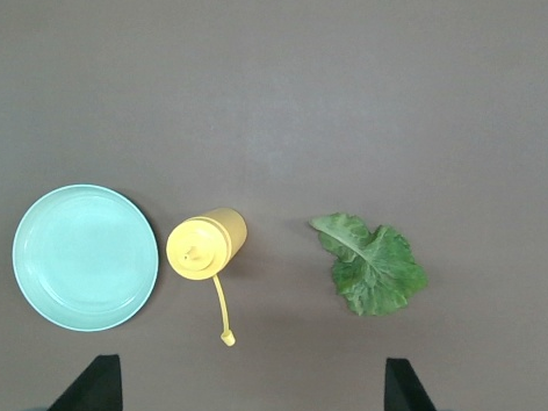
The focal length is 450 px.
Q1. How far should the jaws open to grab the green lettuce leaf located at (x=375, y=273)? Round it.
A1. 11 cm

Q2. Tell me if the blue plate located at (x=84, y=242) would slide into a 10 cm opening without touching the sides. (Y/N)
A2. N

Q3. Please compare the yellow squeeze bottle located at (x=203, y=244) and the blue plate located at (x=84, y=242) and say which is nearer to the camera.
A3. The yellow squeeze bottle

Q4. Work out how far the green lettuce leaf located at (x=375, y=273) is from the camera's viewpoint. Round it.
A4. 60 cm

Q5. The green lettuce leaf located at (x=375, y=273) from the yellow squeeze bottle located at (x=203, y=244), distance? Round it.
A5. 26 cm

